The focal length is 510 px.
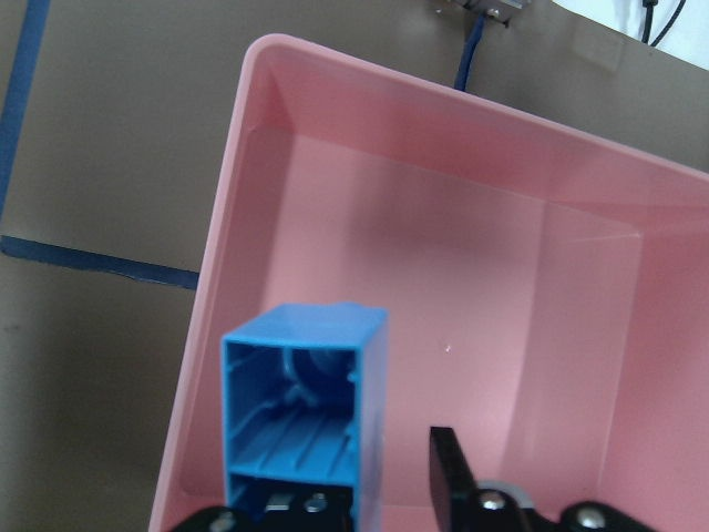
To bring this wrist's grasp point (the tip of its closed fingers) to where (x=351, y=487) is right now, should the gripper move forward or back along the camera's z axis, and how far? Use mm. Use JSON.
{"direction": "back", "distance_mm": 24}

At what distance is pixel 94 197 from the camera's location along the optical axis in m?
0.278

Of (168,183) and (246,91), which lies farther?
(168,183)

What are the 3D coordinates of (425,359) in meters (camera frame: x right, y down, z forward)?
(0.043, 0.061, 0.331)

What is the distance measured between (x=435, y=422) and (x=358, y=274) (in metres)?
0.111

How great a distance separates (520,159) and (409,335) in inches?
4.97

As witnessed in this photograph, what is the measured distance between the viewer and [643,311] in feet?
1.243

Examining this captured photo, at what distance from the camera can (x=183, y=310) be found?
29.3 centimetres

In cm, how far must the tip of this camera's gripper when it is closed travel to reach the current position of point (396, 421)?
17.1

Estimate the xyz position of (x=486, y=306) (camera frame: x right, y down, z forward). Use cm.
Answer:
(8.6, 2.8, 34.5)

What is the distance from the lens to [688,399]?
338mm

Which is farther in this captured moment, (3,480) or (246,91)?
(3,480)

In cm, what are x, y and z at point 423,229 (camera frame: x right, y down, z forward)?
(4.1, -2.3, 32.9)

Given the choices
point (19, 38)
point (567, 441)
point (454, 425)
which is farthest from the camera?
point (567, 441)

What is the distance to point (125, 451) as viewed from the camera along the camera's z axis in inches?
11.29

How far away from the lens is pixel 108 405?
28.3 cm

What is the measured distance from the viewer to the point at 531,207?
13.88 inches

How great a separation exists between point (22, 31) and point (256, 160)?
136 mm

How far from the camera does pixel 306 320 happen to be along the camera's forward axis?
0.806ft

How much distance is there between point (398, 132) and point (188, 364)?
0.529 ft

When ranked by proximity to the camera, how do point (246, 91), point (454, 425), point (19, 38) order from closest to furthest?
point (246, 91) < point (19, 38) < point (454, 425)

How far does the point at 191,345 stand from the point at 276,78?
4.89 inches

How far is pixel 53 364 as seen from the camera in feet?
0.902

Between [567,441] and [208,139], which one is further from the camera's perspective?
[567,441]

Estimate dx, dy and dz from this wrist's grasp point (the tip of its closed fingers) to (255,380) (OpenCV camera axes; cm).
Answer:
(-4.9, -1.7, 2.1)

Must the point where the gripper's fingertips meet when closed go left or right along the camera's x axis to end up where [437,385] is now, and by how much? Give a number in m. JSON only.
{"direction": "right", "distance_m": 0.039}

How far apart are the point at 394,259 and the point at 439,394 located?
0.306 ft
